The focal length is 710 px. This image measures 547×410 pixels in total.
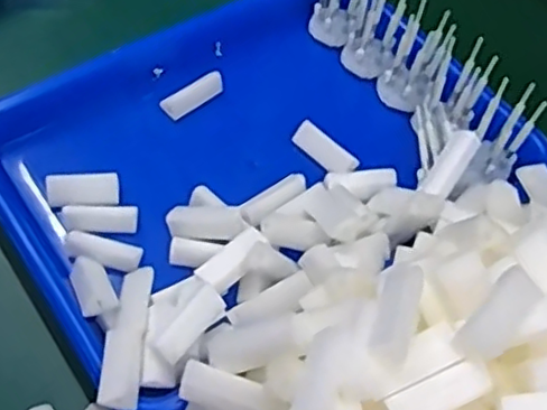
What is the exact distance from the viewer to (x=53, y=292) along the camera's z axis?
40.7cm

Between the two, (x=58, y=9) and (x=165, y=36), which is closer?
(x=165, y=36)

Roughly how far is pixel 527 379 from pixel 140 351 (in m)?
0.191

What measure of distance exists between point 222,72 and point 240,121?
0.043 meters

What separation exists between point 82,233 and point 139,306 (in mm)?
69

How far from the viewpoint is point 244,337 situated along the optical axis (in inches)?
13.66

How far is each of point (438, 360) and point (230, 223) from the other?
16.6 cm

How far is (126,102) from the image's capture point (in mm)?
507

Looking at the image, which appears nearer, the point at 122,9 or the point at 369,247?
the point at 369,247

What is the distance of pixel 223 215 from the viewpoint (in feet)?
1.428

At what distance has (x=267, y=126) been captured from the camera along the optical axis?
0.527 meters

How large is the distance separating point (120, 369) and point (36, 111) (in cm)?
21.2

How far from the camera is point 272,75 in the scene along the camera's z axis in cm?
54.8

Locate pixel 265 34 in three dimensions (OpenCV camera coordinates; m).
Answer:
(-0.008, -0.133, 0.562)

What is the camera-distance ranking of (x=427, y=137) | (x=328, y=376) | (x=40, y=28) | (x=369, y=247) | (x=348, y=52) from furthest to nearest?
1. (x=40, y=28)
2. (x=348, y=52)
3. (x=427, y=137)
4. (x=369, y=247)
5. (x=328, y=376)

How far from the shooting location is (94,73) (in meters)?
0.497

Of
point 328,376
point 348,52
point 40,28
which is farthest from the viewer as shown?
point 40,28

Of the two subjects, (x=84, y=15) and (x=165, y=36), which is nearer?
(x=165, y=36)

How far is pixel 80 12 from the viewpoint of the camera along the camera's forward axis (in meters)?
0.621

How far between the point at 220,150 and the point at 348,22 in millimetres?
145

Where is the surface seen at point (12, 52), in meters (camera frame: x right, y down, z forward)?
(-0.224, -0.131, 0.597)

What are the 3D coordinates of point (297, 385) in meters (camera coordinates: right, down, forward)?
(0.010, 0.080, 0.311)

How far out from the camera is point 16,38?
0.600 meters
